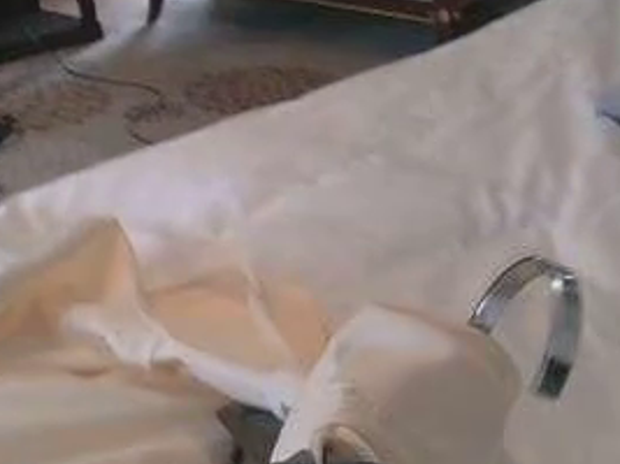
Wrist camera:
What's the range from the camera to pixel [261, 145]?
0.88 metres
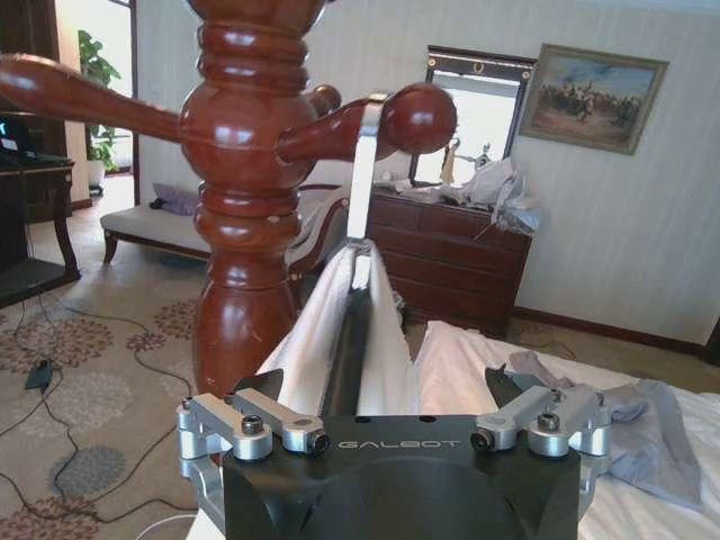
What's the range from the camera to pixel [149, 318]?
2.63 metres
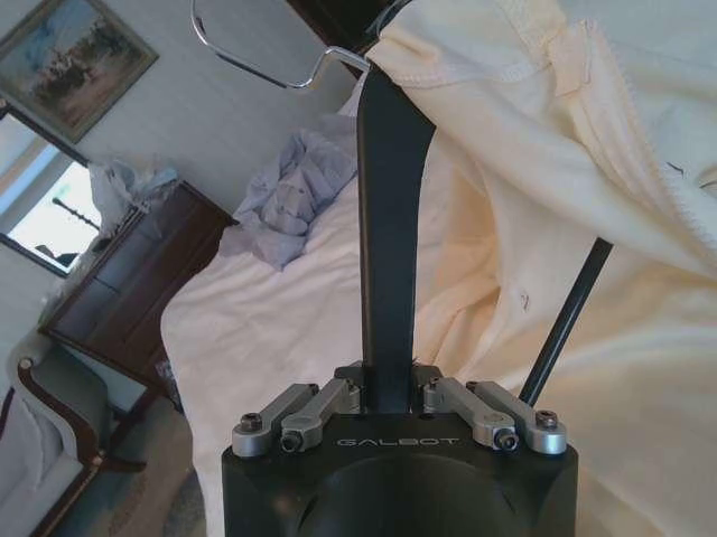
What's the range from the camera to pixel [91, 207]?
2.71 metres
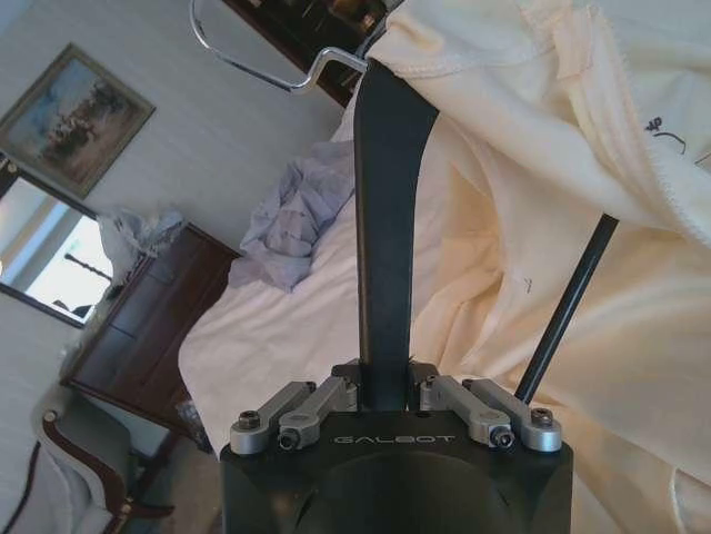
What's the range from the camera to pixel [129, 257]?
2.54 metres
